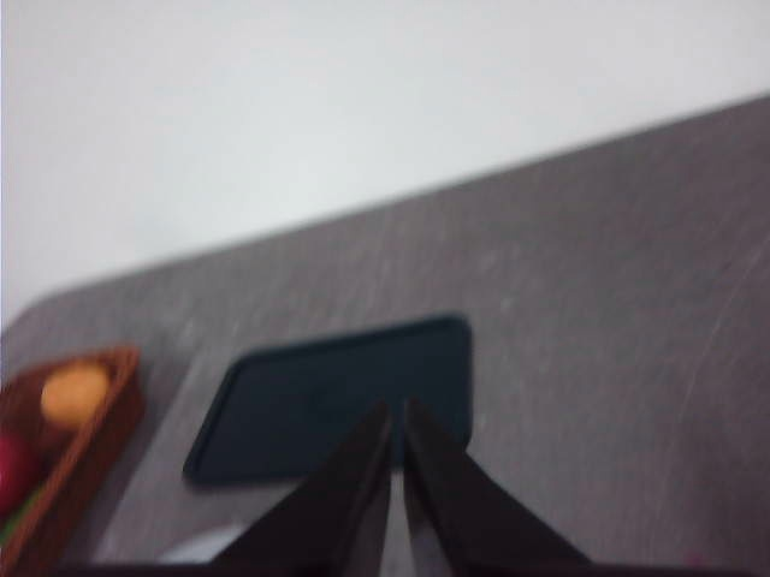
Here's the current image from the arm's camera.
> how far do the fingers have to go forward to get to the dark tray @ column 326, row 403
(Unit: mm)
320 mm
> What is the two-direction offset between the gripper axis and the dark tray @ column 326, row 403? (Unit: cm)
6.3 cm to the left, 20.7 cm down
